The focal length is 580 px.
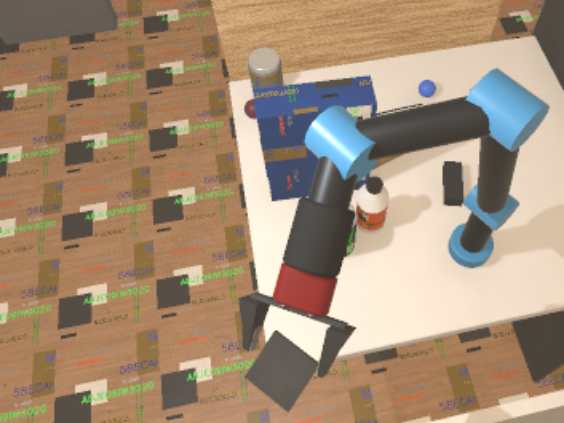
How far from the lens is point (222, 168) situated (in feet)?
7.352

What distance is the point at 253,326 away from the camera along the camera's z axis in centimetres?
66.7

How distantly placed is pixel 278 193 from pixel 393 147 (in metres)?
0.552

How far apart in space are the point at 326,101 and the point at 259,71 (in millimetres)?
320

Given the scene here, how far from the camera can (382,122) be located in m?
0.616

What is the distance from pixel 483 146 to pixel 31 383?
172.8cm

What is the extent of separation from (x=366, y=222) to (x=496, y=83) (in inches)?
21.31

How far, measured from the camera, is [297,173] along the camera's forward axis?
1090 millimetres

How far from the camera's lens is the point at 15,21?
98.54 inches

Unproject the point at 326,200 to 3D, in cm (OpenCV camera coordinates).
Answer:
(4.9, -1.3, 63.3)

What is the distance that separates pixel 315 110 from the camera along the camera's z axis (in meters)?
0.925

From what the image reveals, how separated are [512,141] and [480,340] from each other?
4.738 ft

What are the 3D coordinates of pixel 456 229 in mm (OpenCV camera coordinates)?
(332, 34, 1080)

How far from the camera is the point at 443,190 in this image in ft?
3.785

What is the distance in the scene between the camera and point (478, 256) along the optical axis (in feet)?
3.445

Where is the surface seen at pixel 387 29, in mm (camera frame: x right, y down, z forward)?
(291, -504, 1547)

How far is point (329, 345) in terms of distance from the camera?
0.633m
